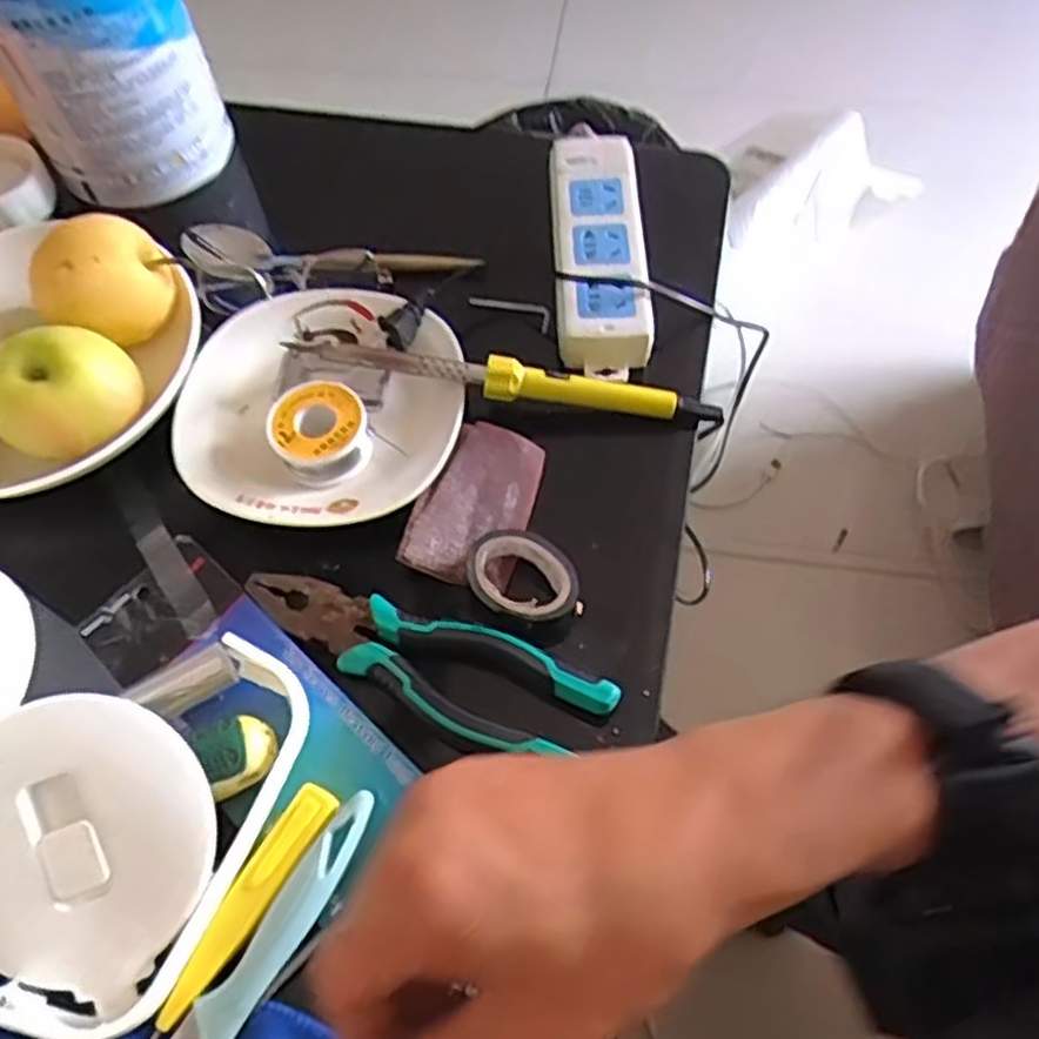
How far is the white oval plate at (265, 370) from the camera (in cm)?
49.1
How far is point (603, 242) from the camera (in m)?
0.525
